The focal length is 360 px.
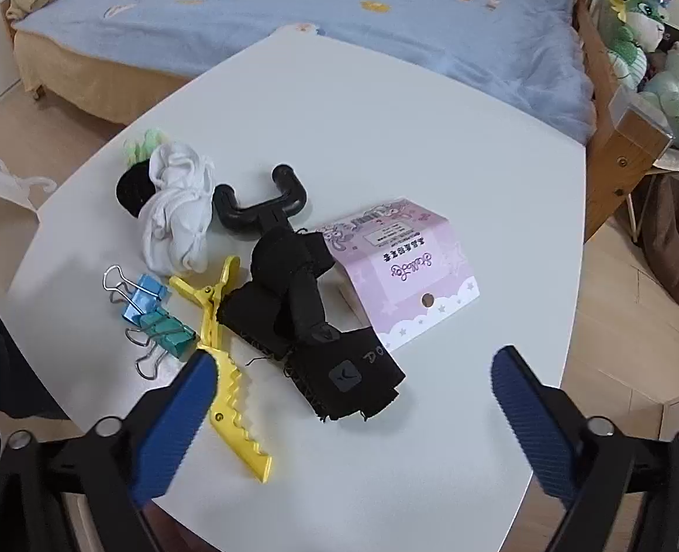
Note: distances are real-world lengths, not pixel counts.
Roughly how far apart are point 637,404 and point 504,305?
827mm

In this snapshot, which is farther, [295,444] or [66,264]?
[66,264]

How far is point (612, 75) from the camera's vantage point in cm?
34.6

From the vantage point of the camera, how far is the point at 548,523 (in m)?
0.502

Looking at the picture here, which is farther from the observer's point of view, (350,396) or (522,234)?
(522,234)

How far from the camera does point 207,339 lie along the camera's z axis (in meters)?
0.151

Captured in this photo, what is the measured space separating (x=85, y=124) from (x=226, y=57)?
0.908m

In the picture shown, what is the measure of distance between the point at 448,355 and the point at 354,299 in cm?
5.4

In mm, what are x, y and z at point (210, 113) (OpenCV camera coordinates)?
(-101, -124, 245)

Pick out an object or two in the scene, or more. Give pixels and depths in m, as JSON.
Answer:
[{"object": "black strap", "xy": [294, 298], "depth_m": 0.136}, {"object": "yellow clip", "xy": [230, 374], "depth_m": 0.142}, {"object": "white table", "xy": [352, 111], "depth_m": 0.254}, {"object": "pink packaging card", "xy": [405, 269], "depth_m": 0.169}]

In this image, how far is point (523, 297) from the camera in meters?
0.185

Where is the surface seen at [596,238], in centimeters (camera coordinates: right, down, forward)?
(74.7, -9.8, 85.1)

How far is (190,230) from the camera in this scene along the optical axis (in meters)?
0.154

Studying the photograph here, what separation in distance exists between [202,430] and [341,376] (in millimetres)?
72

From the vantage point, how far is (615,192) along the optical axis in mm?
294

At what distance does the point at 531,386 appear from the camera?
0.265ft

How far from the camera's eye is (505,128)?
26.3 centimetres

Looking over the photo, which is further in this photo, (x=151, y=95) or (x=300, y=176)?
(x=151, y=95)
